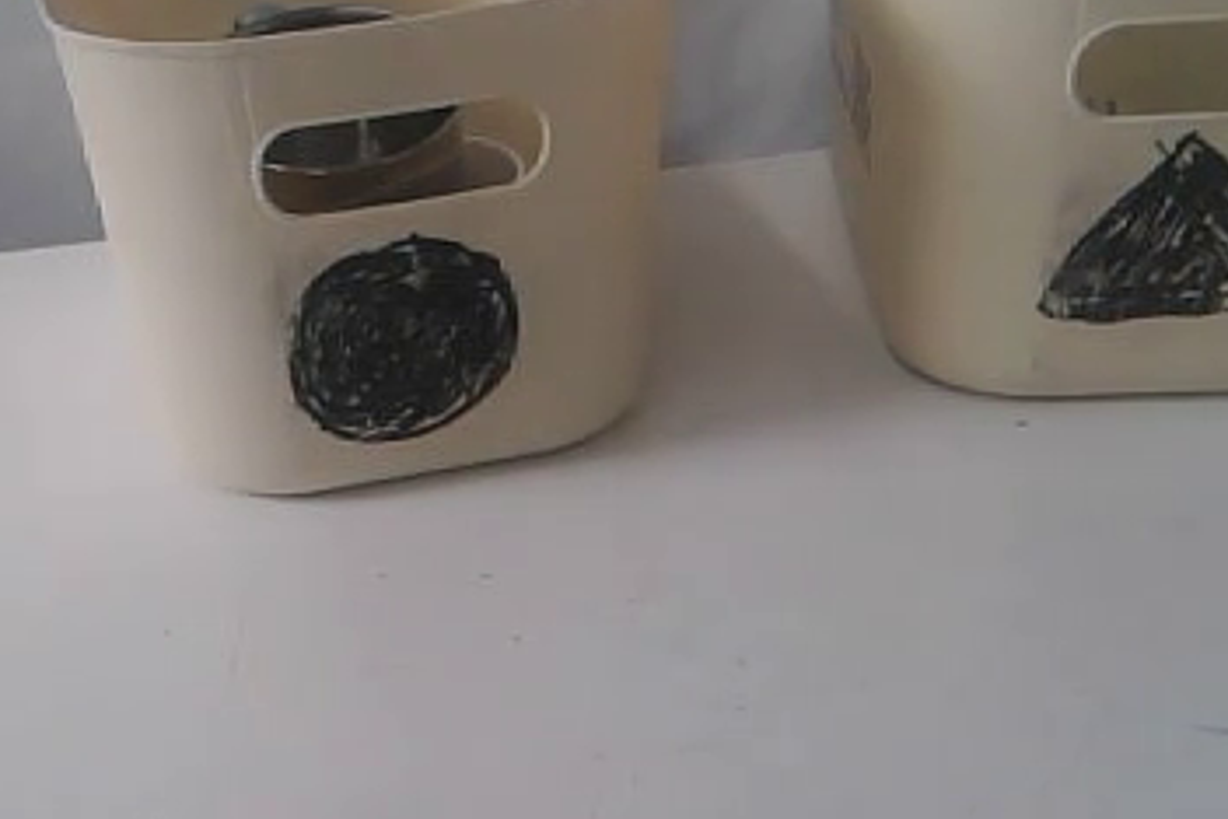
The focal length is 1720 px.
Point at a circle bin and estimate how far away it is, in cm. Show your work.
Position in the image: (337, 334)
Edge pixels: (99, 195), (660, 116)
Span in the image = sqrt((660 - 99)^2 + (195 - 116)^2) = 567 px
True span ≈ 15.8 cm
Distance = focal length * true span / span in the image = 1720 * 15.8 / 567 = 47.9 cm
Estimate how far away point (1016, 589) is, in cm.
45.3
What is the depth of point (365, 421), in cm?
50.5
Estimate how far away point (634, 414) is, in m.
0.552
